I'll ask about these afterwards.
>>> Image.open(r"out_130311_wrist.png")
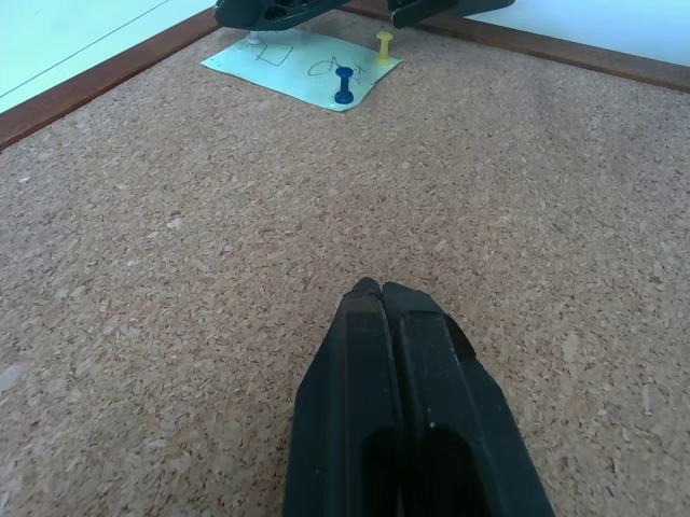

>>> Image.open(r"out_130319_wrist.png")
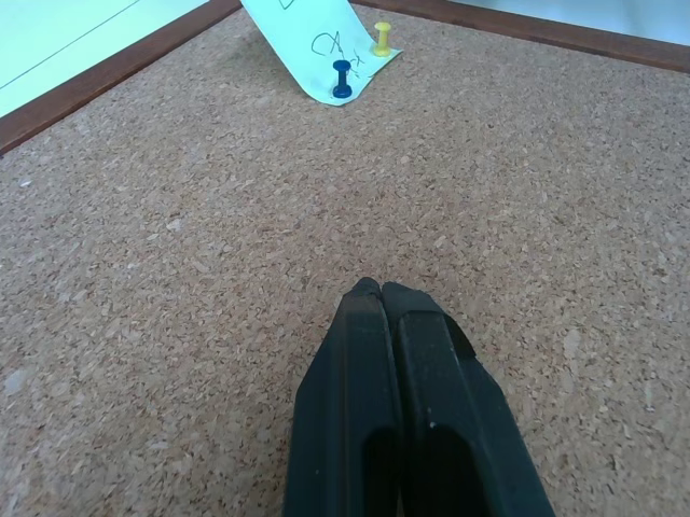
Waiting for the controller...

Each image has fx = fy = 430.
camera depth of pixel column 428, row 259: 0.116 m.
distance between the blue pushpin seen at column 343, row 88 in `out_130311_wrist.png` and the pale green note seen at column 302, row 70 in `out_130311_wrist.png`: 0.031 m.
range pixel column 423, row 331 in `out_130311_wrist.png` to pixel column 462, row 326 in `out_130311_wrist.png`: 0.034 m.
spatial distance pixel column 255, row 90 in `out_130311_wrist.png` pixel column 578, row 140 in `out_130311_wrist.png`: 0.124 m.
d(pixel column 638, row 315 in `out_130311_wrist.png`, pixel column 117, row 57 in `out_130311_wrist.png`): 0.220 m.
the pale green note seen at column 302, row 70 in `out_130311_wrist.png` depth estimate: 0.183 m.
